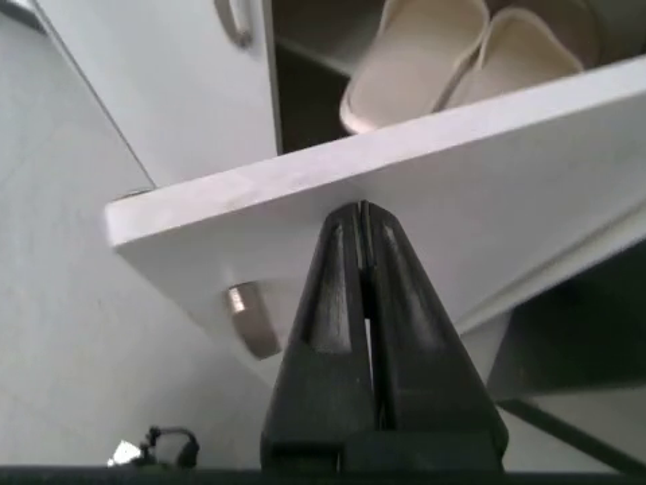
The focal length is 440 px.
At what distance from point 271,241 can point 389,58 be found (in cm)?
32.7

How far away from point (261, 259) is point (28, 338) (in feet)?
3.174

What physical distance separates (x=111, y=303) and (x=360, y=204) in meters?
0.906

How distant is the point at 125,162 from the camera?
3.477ft

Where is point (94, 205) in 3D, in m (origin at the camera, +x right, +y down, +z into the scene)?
(-0.527, -0.085, 1.017)

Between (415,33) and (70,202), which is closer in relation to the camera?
(415,33)

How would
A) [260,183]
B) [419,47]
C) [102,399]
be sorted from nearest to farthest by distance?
[260,183] → [419,47] → [102,399]

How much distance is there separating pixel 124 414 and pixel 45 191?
1.808 feet

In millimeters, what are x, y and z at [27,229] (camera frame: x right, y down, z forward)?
(-671, -29, 1000)

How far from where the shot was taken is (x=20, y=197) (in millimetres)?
1032

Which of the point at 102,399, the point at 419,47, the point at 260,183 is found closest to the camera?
the point at 260,183

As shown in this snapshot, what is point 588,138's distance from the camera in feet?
0.590

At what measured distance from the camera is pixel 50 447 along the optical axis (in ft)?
2.826

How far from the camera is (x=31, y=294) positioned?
37.47 inches

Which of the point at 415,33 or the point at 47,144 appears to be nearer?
the point at 415,33

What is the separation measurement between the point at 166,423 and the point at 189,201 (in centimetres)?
84.6

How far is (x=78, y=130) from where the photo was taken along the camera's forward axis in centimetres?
109.5

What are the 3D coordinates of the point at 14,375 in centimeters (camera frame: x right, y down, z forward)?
(-63.8, 27.4, 90.9)

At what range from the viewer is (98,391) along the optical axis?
89.2cm

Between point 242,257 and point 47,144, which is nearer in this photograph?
point 242,257

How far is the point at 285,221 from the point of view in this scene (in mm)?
168

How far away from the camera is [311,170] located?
0.506ft
